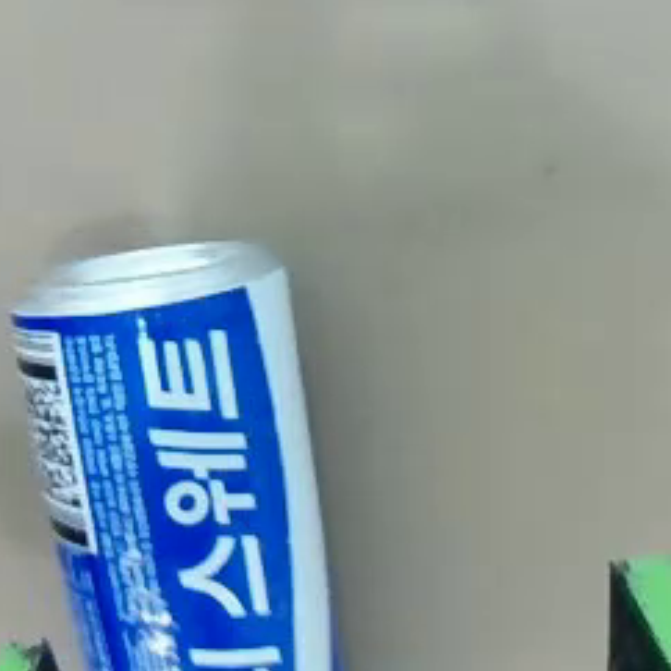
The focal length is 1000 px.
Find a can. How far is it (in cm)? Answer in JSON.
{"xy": [181, 564], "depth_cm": 17.3}
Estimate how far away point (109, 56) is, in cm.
19.9
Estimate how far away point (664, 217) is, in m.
0.199
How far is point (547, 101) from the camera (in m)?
0.195
